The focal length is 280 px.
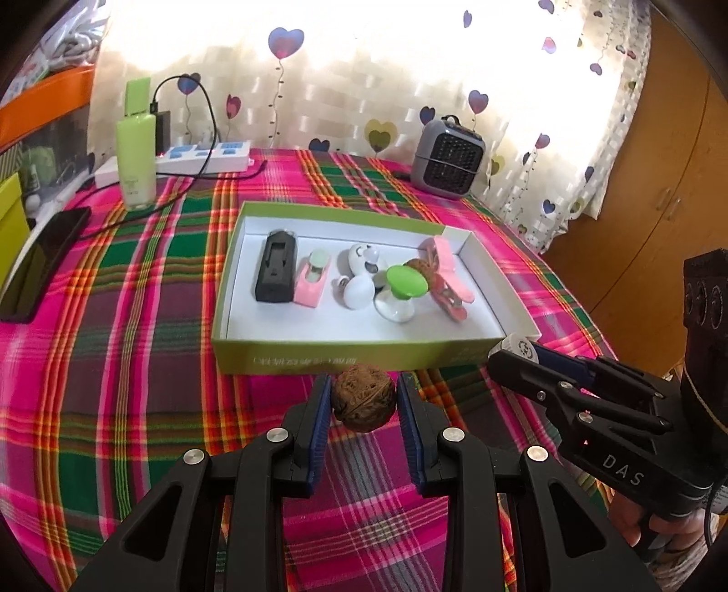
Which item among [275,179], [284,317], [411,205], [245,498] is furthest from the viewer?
[411,205]

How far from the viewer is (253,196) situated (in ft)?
0.955

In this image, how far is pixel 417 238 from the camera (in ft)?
0.929

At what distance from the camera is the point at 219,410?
0.135 metres

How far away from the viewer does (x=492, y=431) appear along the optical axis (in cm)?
17.0

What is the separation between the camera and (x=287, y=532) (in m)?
0.102

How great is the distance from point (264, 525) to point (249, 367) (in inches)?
4.41

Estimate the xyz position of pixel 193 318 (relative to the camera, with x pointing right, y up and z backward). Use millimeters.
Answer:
(-118, -6, -168)

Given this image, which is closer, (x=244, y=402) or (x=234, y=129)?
(x=244, y=402)

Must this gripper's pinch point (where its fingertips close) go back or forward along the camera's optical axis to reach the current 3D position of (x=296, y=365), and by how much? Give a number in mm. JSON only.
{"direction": "forward", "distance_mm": 23}

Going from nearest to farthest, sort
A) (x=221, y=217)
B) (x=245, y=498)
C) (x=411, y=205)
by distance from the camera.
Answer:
(x=245, y=498) < (x=221, y=217) < (x=411, y=205)

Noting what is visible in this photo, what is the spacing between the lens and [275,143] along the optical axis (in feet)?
1.476

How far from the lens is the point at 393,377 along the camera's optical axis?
0.591ft

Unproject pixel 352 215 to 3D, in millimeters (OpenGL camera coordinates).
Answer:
(-10, 87, -249)

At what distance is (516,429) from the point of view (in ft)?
0.578

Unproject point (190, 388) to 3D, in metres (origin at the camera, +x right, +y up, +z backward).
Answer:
(-0.101, -0.046, -0.137)

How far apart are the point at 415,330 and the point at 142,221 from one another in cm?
29.8

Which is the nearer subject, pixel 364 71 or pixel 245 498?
pixel 245 498

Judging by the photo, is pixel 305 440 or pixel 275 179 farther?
pixel 275 179

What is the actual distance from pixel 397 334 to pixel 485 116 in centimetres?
62.8

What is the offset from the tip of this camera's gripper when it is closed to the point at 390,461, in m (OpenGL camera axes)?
(0.016, -0.052, -0.013)

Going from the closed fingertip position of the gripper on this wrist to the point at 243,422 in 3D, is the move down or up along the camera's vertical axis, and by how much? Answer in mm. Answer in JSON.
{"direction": "down", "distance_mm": 27}

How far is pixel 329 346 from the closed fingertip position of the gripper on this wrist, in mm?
27

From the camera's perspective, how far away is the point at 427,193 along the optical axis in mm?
447

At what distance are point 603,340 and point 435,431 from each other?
15.87 inches

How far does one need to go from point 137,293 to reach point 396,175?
446 millimetres

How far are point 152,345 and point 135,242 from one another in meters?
0.130
